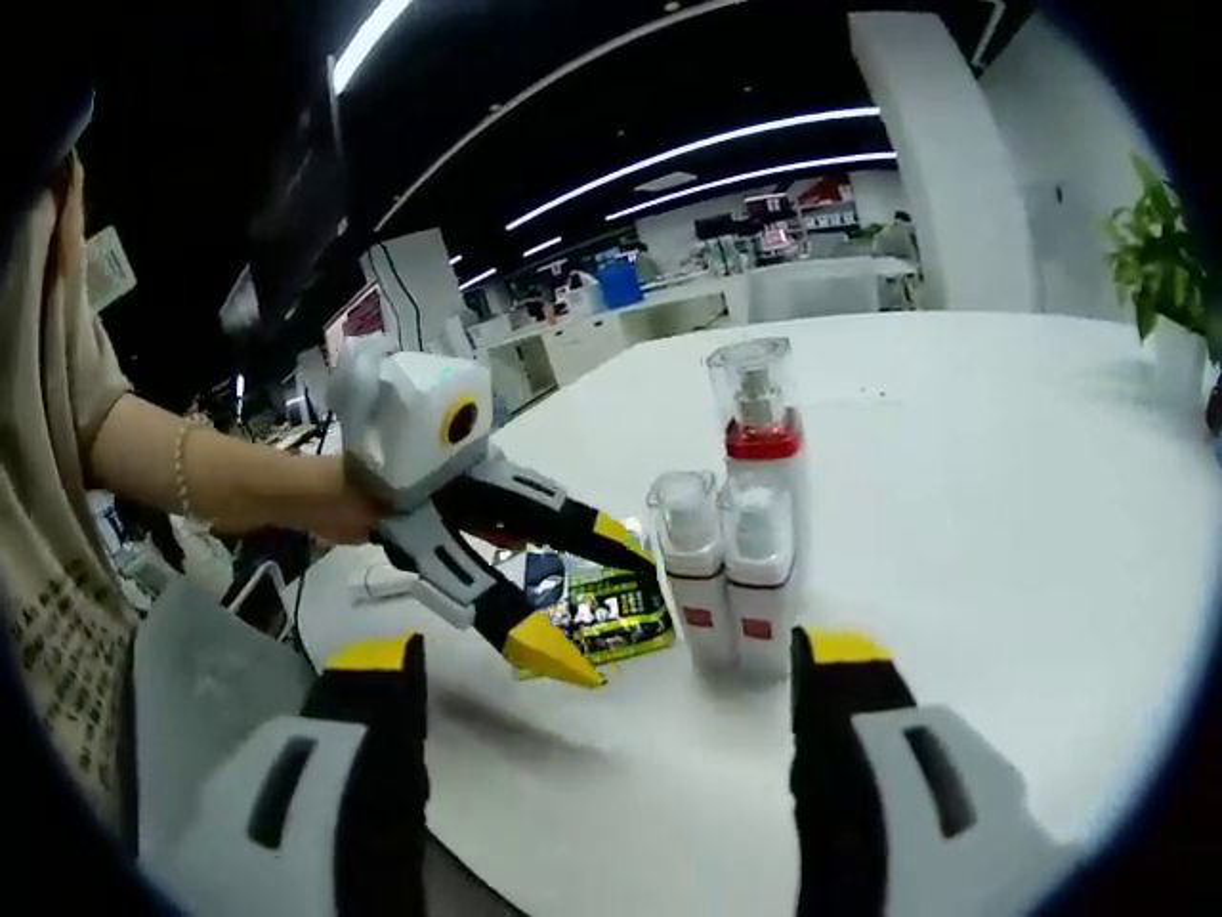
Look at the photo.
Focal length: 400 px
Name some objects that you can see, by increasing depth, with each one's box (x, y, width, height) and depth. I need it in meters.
- clear bottle with red collar: [706, 338, 107, 256], 0.169 m
- green and black packet: [523, 550, 153, 115], 0.267 m
- blue box: [598, 260, 45, 49], 2.856 m

